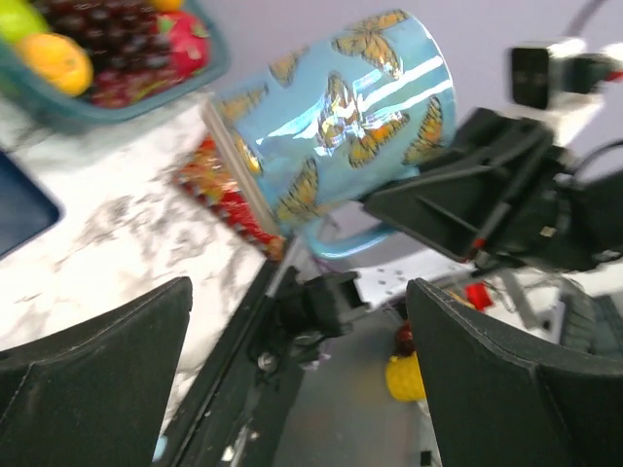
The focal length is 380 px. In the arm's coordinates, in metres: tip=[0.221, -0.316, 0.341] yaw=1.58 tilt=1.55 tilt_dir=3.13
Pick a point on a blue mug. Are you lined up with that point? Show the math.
Blue mug: pixel (341, 121)
Where the gripper would land if it went straight down: (8, 417)
Gap right in the image ≈ -0.006 m (as if seen from straight overhead; perspective puts the point's pixel right of the landing spot)
Gap up in the image ≈ 0.072 m
Image right, in the arm's axes = (cos(yaw), sin(yaw)) = (cos(1.58), sin(1.58)) = (-0.009, 1.000)
Image up, in the arm's axes = (-sin(yaw), cos(yaw)) = (-1.000, -0.009)
Move = gap right × image right + gap up × image up = -0.006 × (-0.009, 1.000) + 0.072 × (-1.000, -0.009) = (-0.072, -0.007) m
New position = tip + move = (0.221, -0.316) + (-0.072, -0.007) = (0.149, -0.323) m
Length of the move = √((-0.072)² + (-0.007)²) = 0.072 m
Lined up (within 0.02 m)? 0.072 ≥ 0.02, so no
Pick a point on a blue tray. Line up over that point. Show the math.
Blue tray: pixel (26, 211)
Where the gripper would land if it went straight down: (8, 417)
Gap right in the image ≈ -0.066 m (as if seen from straight overhead; perspective puts the point's pixel right of the landing spot)
Gap up in the image ≈ 0.177 m
Image right, in the arm's axes = (cos(yaw), sin(yaw)) = (cos(1.58), sin(1.58)) = (-0.009, 1.000)
Image up, in the arm's axes = (-sin(yaw), cos(yaw)) = (-1.000, -0.009)
Move = gap right × image right + gap up × image up = -0.066 × (-0.009, 1.000) + 0.177 × (-1.000, -0.009) = (-0.176, -0.068) m
New position = tip + move = (0.221, -0.316) + (-0.176, -0.068) = (0.045, -0.384) m
Length of the move = √((-0.176)² + (-0.068)²) = 0.189 m
Lined up to begin with (within 0.02 m)? 0.189 ≥ 0.02, so no
